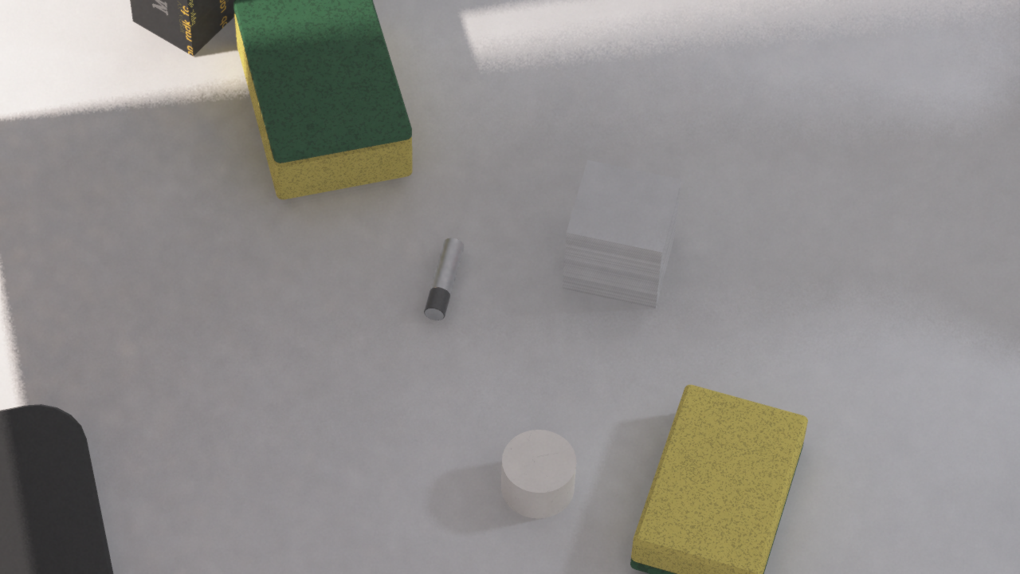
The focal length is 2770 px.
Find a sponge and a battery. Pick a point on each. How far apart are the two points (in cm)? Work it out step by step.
Sponge: pixel (323, 94), depth ≈ 139.2 cm
Battery: pixel (444, 279), depth ≈ 135.8 cm
Gap in the image plane ≈ 11.1 cm
Depth gap = 139.2 − 135.8 = 3.4 cm
Straight-line distance = √(gap in the image plane² + depth gap²) = √(11.1² + 3.4²) = 11.6 cm
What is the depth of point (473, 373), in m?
1.339
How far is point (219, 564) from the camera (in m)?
1.273
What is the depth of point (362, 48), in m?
1.410
